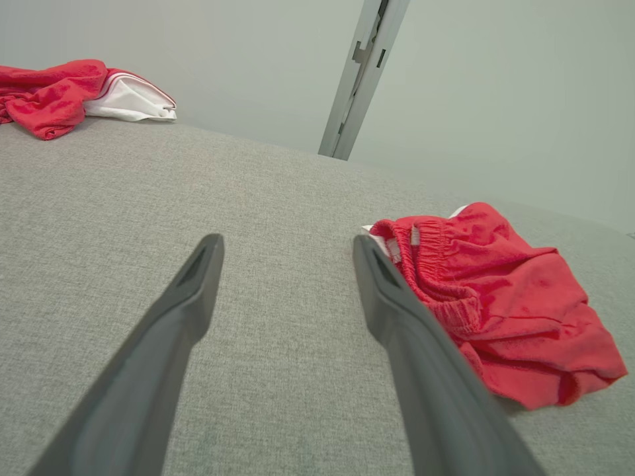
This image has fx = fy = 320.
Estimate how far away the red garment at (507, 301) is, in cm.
19.9
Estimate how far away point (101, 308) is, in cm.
18.8
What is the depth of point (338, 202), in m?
0.34
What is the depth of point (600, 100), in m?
0.70
